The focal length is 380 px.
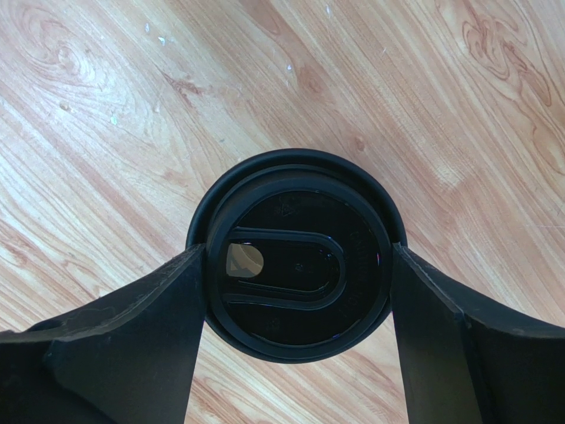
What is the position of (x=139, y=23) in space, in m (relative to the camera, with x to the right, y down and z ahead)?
(-0.080, -0.106, 0.215)

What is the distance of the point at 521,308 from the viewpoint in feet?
0.93

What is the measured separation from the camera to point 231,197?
0.462 feet

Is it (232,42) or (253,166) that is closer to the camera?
(253,166)

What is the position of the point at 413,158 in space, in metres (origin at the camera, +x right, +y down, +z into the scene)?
(0.087, -0.035, 0.247)

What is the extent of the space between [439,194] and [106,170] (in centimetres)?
21.4

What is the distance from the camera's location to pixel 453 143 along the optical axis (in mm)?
247

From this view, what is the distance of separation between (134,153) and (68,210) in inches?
2.11

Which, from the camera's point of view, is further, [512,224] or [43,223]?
[512,224]

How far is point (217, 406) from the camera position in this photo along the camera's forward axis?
0.906ft

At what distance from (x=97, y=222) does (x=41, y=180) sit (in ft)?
0.13

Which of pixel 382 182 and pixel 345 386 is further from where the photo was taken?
pixel 345 386

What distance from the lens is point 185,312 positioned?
12.0 centimetres

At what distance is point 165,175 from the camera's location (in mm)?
235

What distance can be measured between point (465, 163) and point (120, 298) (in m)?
0.23

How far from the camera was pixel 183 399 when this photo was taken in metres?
0.12

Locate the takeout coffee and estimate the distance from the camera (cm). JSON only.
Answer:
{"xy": [296, 265], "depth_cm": 14.3}

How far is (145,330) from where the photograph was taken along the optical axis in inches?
3.54
